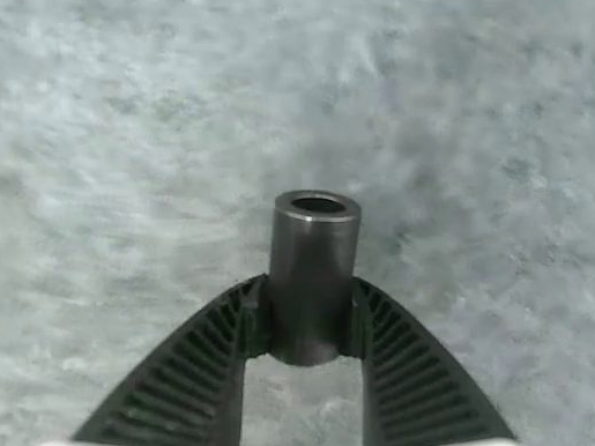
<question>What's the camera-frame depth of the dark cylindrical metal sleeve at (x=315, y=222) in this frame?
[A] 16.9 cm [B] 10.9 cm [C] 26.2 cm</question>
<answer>[B] 10.9 cm</answer>
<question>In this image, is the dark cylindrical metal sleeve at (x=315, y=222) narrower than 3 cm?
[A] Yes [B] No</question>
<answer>[A] Yes</answer>
